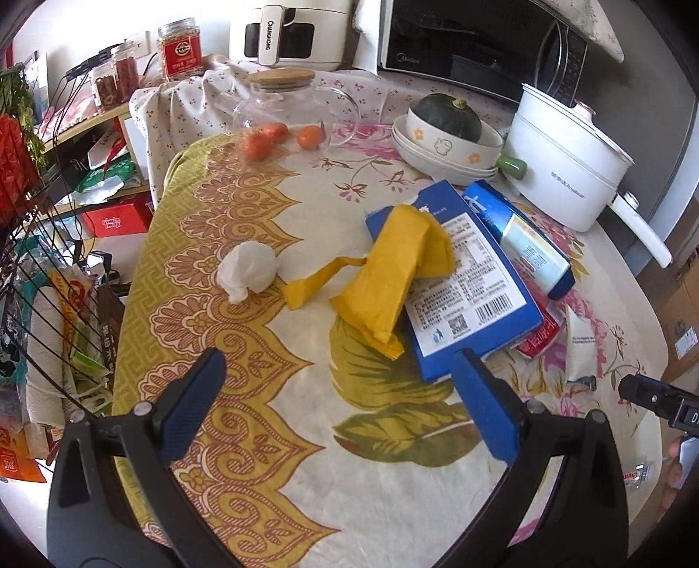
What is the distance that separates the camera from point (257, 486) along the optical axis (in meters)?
0.125

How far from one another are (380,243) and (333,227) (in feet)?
0.322

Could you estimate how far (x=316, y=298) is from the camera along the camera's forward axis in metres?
0.215

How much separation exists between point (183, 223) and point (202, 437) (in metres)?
0.219

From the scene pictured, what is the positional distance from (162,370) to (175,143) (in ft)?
1.478

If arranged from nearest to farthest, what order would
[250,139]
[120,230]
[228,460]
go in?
[228,460], [250,139], [120,230]

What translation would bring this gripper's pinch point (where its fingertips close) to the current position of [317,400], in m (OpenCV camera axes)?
(-0.013, 0.049, 0.035)

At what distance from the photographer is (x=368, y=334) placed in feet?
0.602

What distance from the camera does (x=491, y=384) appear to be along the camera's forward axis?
0.251ft

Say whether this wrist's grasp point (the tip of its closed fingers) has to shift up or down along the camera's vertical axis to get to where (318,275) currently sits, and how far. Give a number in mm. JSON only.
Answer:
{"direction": "up", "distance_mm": 34}

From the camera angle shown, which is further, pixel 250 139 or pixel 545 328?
pixel 250 139

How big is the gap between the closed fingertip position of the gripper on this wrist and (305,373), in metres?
0.061

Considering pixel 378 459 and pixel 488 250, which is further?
pixel 488 250

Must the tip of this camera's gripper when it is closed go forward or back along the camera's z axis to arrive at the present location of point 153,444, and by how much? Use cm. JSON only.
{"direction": "back", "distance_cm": 8.2}

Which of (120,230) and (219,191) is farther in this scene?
(120,230)

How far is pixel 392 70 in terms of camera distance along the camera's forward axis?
1.122ft

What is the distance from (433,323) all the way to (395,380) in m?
0.048

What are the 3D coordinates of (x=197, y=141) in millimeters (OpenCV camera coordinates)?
(-242, -231, 378)

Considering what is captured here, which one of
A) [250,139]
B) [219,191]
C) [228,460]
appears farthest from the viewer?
[250,139]

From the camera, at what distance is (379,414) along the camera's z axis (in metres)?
0.162

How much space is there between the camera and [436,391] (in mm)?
173

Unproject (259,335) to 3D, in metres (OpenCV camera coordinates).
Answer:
(-0.058, 0.045, 0.191)

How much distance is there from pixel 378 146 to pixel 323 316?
0.311m

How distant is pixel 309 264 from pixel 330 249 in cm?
2.7

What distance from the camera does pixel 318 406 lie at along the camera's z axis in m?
0.163

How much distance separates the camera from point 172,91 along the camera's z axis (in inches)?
13.61

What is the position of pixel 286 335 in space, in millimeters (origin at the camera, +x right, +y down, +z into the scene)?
(-38, 45, 193)
